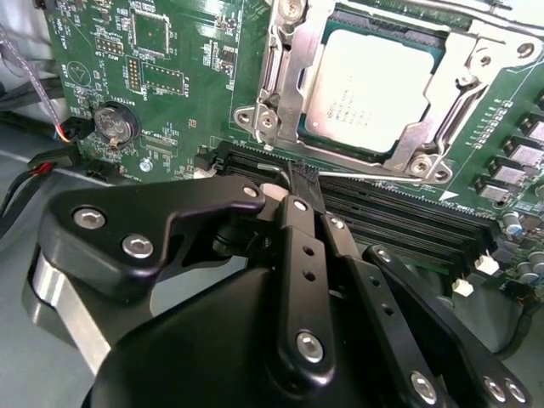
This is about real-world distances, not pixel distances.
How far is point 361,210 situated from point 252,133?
6.9cm

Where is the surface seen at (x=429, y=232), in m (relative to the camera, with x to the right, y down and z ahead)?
(0.081, 0.016, 0.172)

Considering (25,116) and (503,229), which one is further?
(25,116)

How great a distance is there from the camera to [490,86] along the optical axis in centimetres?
12.1

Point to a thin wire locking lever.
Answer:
(374, 178)

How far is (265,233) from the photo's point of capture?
11.7cm

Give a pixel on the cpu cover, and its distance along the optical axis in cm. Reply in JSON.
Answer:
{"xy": [285, 81], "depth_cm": 13.5}

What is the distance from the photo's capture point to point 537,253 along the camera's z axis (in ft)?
0.552

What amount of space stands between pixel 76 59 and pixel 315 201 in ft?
0.430

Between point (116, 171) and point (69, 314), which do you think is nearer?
point (69, 314)

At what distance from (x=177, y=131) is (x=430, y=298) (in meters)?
0.136

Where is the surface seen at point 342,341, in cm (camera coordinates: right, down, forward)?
(1.7, 3.4, 8.1)

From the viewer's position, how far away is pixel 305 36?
122mm

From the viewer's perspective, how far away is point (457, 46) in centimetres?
11.3

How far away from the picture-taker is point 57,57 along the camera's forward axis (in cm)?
16.0

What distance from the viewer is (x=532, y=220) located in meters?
0.157

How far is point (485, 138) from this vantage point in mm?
138

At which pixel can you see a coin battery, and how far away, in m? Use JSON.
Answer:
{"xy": [116, 123], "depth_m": 0.170}

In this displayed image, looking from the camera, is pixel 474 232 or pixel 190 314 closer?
pixel 190 314

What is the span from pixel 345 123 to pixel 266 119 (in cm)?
3.5
